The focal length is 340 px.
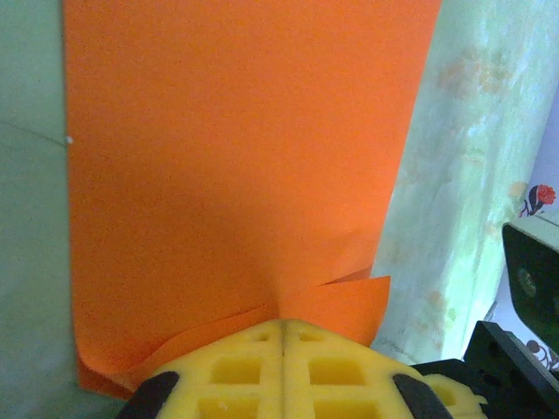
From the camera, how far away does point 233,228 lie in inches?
2.90

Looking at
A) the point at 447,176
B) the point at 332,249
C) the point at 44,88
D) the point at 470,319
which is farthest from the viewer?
the point at 470,319

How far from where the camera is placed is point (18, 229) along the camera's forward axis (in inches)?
1.76

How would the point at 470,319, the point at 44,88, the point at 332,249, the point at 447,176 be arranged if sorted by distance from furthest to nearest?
the point at 470,319, the point at 447,176, the point at 332,249, the point at 44,88

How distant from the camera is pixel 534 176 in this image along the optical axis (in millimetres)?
532

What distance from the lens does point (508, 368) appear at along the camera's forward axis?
0.136 metres

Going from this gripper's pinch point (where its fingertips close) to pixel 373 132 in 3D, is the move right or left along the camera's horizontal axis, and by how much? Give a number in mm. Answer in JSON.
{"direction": "right", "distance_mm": 29}

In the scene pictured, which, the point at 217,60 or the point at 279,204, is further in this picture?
the point at 279,204

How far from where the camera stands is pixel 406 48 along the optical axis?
0.367 ft

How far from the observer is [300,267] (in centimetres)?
9.6

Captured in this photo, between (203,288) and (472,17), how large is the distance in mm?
165

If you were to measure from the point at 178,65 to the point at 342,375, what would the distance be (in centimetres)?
6.8

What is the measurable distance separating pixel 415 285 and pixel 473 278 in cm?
18.9

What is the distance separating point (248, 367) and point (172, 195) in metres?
0.040

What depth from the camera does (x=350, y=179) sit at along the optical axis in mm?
105

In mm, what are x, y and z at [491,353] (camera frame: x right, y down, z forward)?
(93, 63, 148)

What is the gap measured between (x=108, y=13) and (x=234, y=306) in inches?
2.42

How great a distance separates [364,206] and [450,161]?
91mm

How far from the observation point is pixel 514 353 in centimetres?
14.0

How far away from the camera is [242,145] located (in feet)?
0.228

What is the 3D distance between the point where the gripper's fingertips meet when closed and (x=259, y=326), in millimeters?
12

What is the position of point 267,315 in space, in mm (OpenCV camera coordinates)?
(-3, 28, 90)

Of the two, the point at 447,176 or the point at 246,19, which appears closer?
the point at 246,19

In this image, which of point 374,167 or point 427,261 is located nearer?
point 374,167

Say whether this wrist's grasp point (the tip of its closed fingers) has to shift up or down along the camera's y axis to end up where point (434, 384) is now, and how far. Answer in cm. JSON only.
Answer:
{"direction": "down", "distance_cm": 3.7}

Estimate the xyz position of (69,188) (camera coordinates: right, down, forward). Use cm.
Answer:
(-3.0, -0.3, 4.8)

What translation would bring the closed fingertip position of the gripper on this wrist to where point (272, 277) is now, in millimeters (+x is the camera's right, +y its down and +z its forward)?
(-3, -12, -7)
